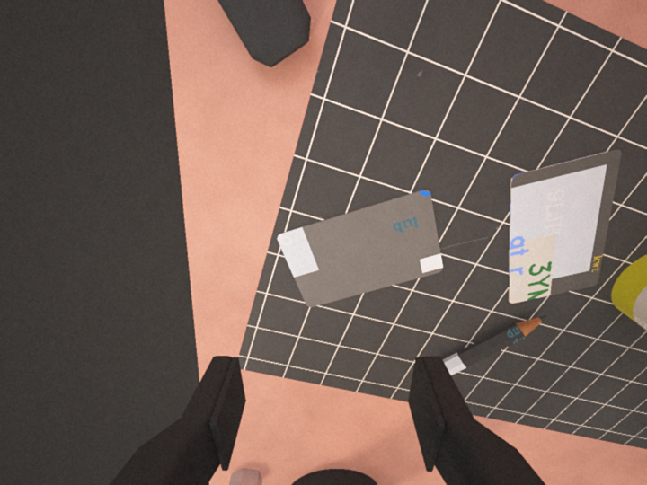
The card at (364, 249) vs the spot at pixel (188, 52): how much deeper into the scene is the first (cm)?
The card at (364, 249) is farther by 4.4 cm.
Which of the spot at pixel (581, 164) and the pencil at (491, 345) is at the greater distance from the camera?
Looks like the pencil at (491, 345).
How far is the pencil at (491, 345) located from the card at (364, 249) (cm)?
Close to 11.1 cm.
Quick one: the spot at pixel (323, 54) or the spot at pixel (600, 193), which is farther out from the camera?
The spot at pixel (600, 193) is farther.
